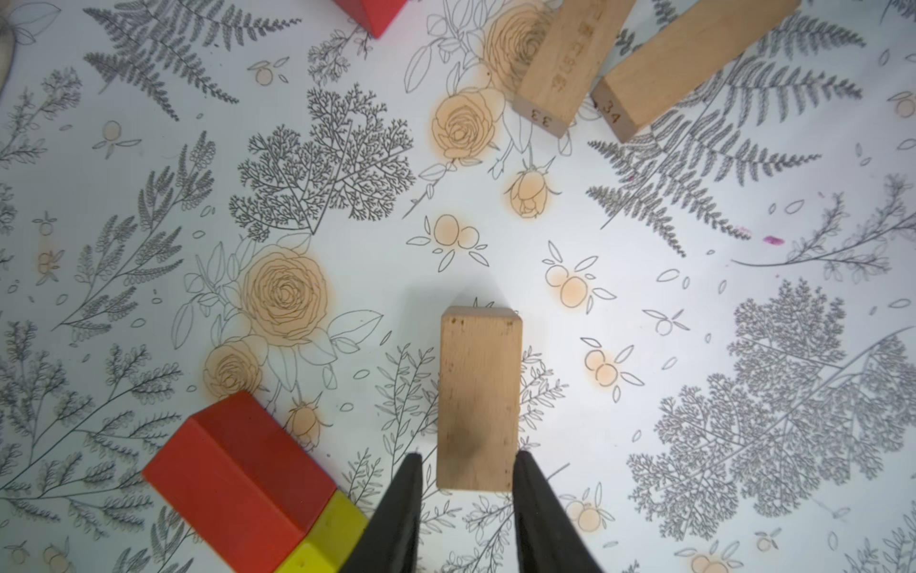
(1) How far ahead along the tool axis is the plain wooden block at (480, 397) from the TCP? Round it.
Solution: 2 centimetres
